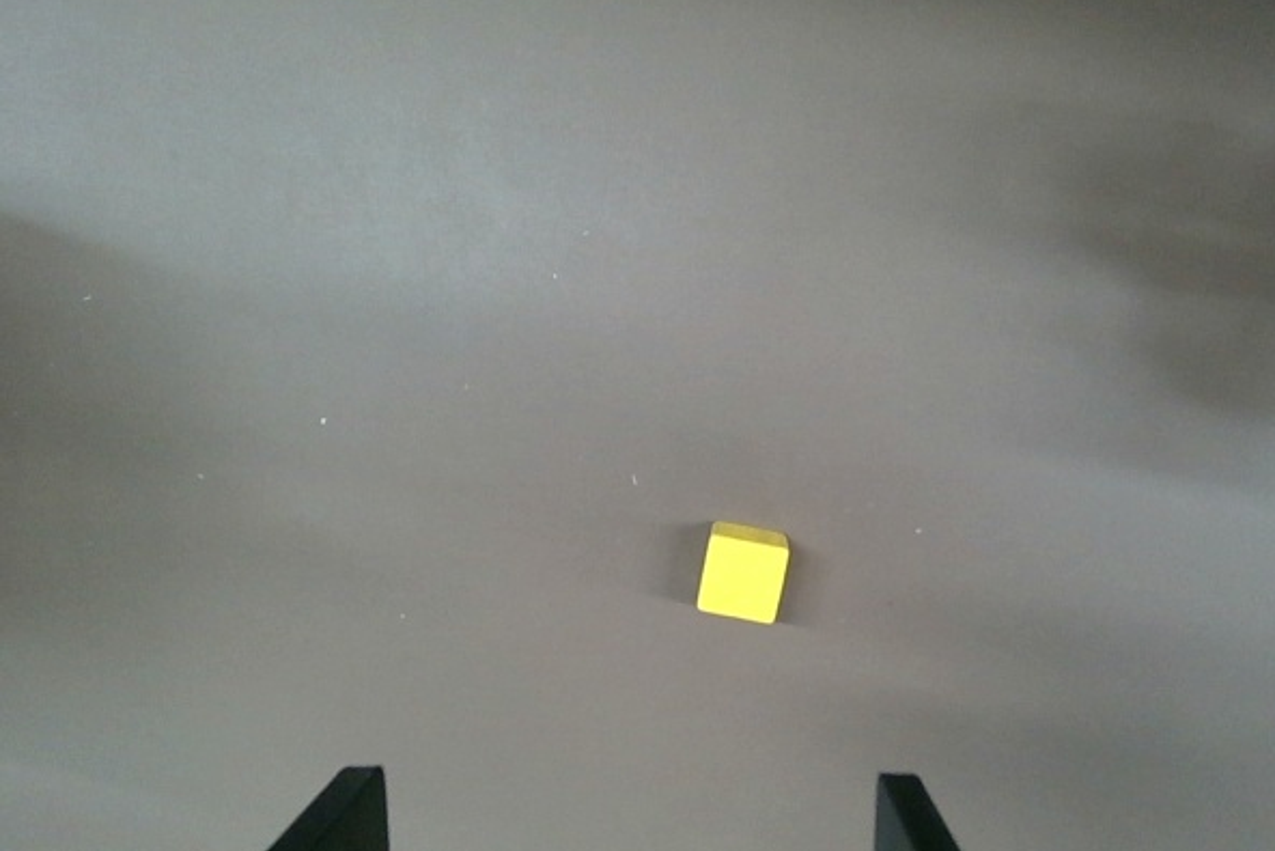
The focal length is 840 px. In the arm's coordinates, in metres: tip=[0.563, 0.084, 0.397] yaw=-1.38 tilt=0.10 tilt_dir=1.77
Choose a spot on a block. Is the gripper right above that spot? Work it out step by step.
Block: pixel (748, 556)
Spot straight below the gripper: (732, 509)
Error right in the image: about 0.012 m
Error up in the image: about -0.023 m
Image right, in the arm's axes = (cos(yaw), sin(yaw)) = (cos(-1.38), sin(-1.38)) = (0.190, -0.982)
Image up, in the arm's axes = (-sin(yaw), cos(yaw)) = (0.982, 0.190)
Move = error right * image right + error up * image up = 0.012 * (0.190, -0.982) + (-0.023) * (0.982, 0.190) = (-0.020, -0.016) m
Target = tip + move = (0.563, 0.084) + (-0.020, -0.016) = (0.543, 0.068) m
Distance to move = sqrt((-0.020)^2 + (-0.016)^2) = 0.026 m
Lined up (within 0.02 m)? 0.026 >= 0.02, so no
